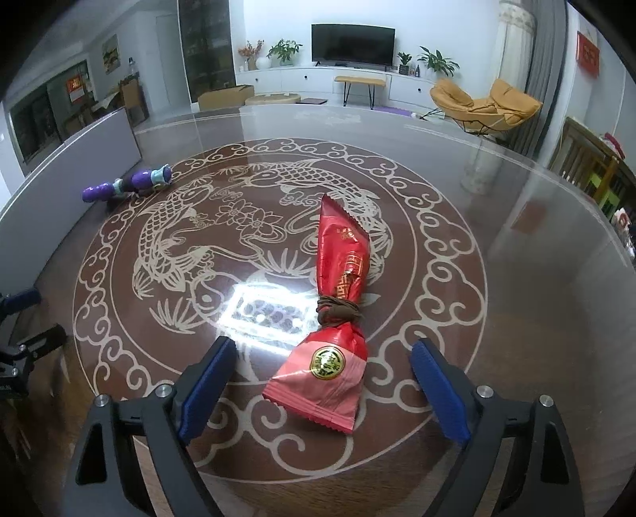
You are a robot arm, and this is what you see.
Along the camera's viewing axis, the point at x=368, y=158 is 0.229m out.
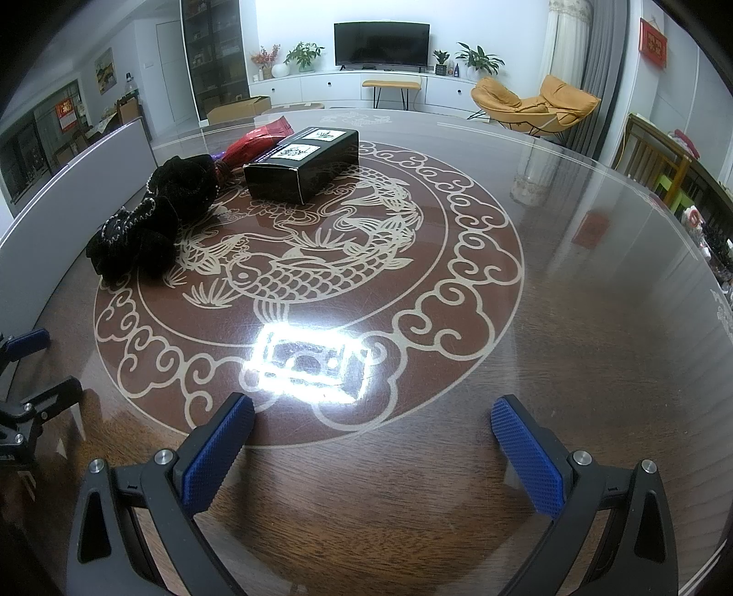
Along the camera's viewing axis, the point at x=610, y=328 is 0.126m out.
